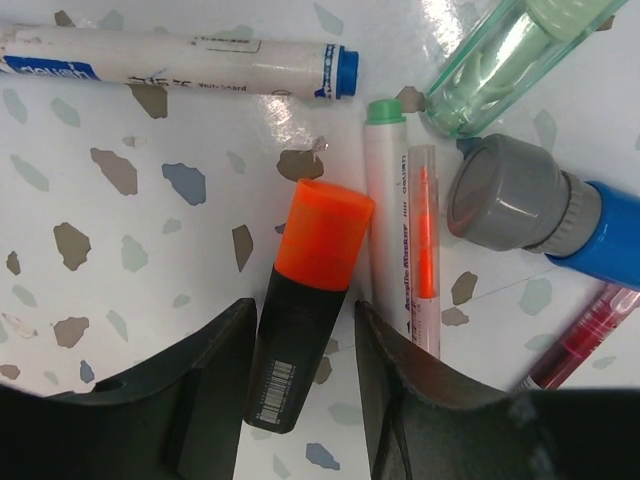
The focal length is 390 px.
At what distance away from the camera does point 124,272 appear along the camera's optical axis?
15.5 centimetres

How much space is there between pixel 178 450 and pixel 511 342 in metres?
0.130

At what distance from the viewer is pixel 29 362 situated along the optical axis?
175mm

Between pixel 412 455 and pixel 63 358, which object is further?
pixel 63 358

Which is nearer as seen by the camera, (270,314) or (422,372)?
(422,372)

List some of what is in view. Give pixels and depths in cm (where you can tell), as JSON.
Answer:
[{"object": "green-capped white pen", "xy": [385, 200], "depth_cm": 12.7}, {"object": "grey-capped blue marker", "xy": [530, 210], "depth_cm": 10.4}, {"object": "clear orange pen", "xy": [425, 241]}, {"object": "orange cap", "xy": [324, 235], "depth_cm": 12.6}, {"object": "blue-capped white marker", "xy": [181, 62], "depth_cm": 11.4}]

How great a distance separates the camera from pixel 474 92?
115 millimetres

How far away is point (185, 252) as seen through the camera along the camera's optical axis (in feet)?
0.492

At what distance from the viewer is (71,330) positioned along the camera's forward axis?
0.167 meters

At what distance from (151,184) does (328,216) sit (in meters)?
0.069

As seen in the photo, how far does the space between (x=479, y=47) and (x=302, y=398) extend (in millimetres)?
138

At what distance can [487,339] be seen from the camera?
0.151 meters

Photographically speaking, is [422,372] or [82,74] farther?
[82,74]

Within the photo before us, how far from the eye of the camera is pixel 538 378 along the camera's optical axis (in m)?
0.148

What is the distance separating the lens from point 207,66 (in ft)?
0.375

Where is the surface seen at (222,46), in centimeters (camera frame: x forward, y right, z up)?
(11.3, -3.0, 5.8)

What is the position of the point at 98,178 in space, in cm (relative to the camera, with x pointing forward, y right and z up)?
(14.3, -8.4, 2.4)
